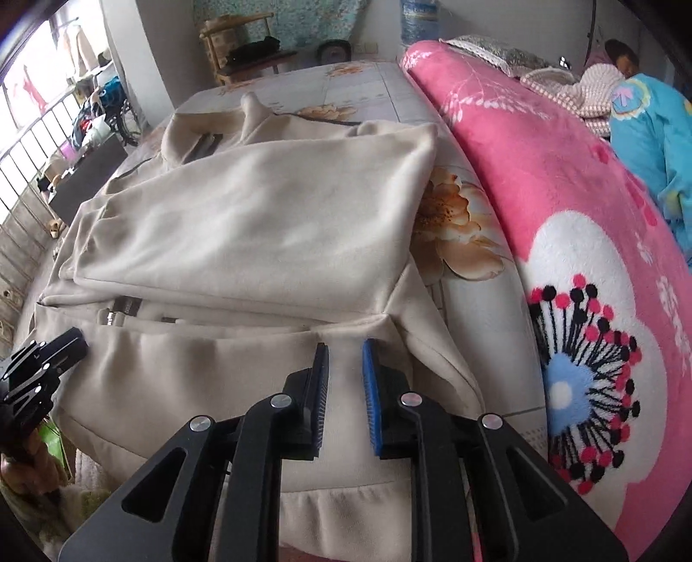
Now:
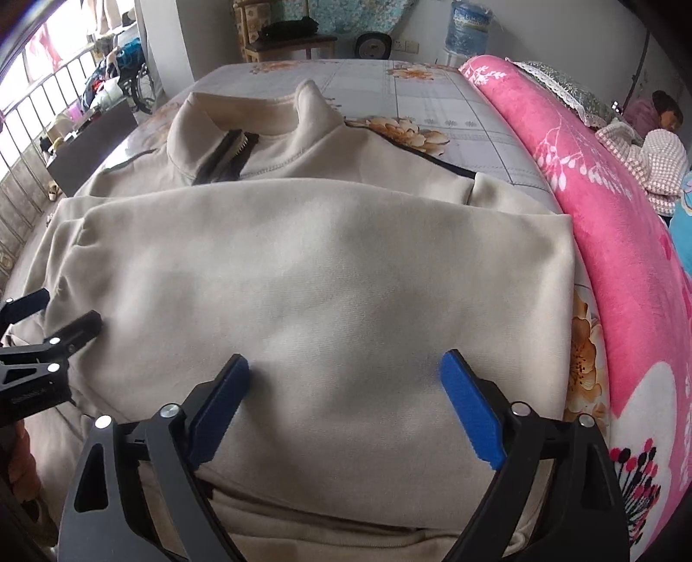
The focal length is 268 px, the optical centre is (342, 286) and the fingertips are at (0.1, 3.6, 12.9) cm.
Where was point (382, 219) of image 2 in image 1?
[283, 153]
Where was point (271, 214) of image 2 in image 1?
[224, 167]
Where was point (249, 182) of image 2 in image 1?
[212, 156]
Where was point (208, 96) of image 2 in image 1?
[187, 115]
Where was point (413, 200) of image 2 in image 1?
[305, 141]
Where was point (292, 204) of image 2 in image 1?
[235, 159]
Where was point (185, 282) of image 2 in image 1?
[175, 214]
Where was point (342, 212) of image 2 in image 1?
[261, 155]
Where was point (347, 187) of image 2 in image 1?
[265, 144]
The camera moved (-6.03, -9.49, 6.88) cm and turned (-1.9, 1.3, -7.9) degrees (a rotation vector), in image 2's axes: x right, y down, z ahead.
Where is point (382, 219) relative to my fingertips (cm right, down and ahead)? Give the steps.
In image 1: (283, 153)
Lens distortion: too large to triangulate
Depth ≈ 13.7 cm
Right of the camera = (x − centre x) × depth / focal length = (382 − 342) × 13.7 / 268 = 2.0 cm
Down from the camera = (y − centre y) × depth / focal length = (219 − 286) × 13.7 / 268 = -3.4 cm
Offset = (right, down, depth) − fingertips = (2.0, -3.4, 13.7) − (0.1, 3.6, 12.9) = (1.9, -7.0, 0.8) cm
Is that point where the fingertips would close? no
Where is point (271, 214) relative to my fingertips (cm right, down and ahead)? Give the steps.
In image 1: (224, 167)
Lens distortion: too large to triangulate
Depth ≈ 14.4 cm
Right of the camera ≈ -4.0 cm
Down from the camera ≈ -4.1 cm
Offset = (right, down, depth) − fingertips = (-4.0, -4.1, 14.4) − (0.1, 3.6, 12.9) = (-4.1, -7.7, 1.5) cm
Is that point where the fingertips would close? no
